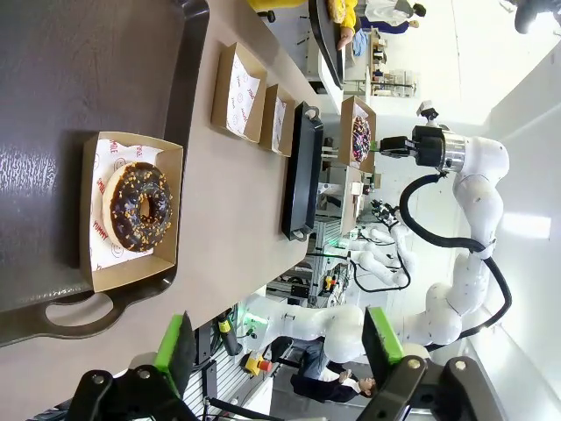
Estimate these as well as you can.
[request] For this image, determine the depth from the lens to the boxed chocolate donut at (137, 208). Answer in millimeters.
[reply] 286 millimeters
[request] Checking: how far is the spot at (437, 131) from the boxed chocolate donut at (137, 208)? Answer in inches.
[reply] 24.1 inches
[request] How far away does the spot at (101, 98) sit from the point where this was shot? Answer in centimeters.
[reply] 26.3 centimeters
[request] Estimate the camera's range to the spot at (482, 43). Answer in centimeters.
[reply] 362.4 centimeters
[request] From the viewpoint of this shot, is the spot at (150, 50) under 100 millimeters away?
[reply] No
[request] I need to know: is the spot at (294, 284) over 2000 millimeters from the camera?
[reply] Yes
